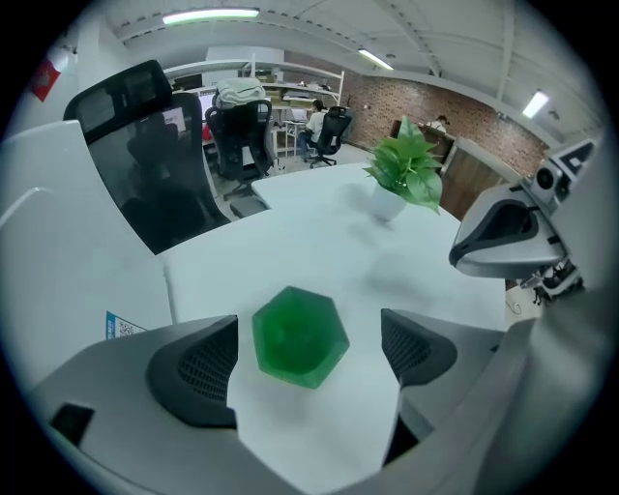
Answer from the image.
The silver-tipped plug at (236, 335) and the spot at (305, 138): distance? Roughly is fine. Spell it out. silver-tipped plug not found
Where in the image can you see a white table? (318, 242)
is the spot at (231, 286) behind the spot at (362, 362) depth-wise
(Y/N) Y
